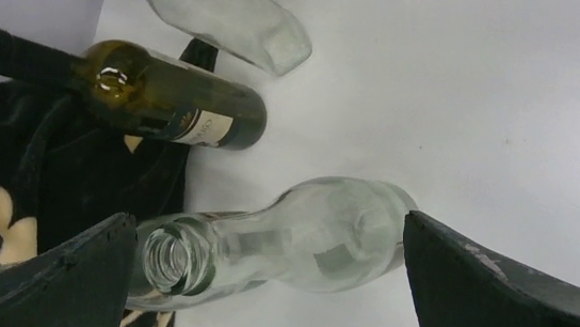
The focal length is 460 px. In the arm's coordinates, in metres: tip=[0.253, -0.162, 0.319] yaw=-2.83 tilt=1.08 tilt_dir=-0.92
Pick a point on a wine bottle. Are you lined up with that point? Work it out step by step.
Wine bottle: at (318, 243)
Where the gripper would land if lowered straight down: (452, 213)
Offset right in the picture: about -0.036 m
Offset up in the picture: about -0.015 m
Picture right, in the arm's axes = (cos(yaw), sin(yaw)) = (cos(-2.83), sin(-2.83)) = (-0.952, -0.307)
Picture up, in the arm's axes = (-sin(yaw), cos(yaw)) = (0.307, -0.952)
Move = offset right * picture right + offset up * picture up = -0.036 * (-0.952, -0.307) + (-0.015) * (0.307, -0.952) = (0.030, 0.025) m
Goal = tip + move = (0.253, -0.162) + (0.030, 0.025) = (0.283, -0.137) m
Distance to move = sqrt(0.030^2 + 0.025^2) = 0.039 m
Lined up (within 0.02 m)? 0.039 >= 0.02, so no
